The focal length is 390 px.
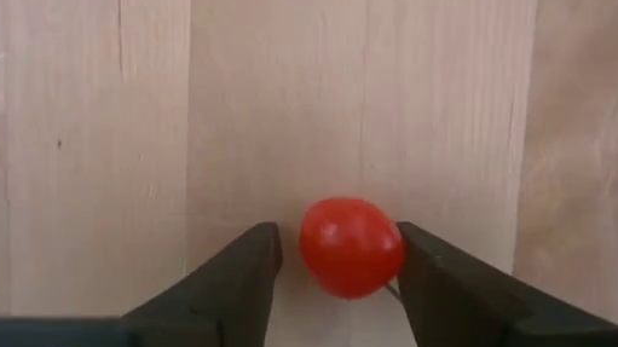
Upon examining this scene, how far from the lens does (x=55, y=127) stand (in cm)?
9.6

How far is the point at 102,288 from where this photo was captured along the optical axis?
0.319ft

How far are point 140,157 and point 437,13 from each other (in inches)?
3.41

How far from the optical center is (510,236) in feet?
0.358

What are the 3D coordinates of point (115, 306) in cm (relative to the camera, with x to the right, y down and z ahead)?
(-5.0, 3.4, 9.8)

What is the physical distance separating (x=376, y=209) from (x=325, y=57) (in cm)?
4.2

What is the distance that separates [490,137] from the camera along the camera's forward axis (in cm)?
10.9

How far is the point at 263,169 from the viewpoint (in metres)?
0.102

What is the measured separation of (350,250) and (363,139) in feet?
0.100

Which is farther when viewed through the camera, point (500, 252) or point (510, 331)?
point (500, 252)

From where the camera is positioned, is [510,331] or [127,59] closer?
[510,331]

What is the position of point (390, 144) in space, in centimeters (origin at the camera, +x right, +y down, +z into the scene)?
(2.1, -0.8, 10.6)

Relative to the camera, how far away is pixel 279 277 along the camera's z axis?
0.336ft

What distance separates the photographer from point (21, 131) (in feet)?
0.313

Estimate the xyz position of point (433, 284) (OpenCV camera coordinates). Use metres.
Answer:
(0.026, 0.023, 0.083)

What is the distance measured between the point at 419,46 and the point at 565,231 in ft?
0.215

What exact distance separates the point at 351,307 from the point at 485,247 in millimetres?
40

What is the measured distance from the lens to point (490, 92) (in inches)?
4.28

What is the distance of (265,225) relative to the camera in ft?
0.330

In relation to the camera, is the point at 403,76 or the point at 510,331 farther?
the point at 403,76
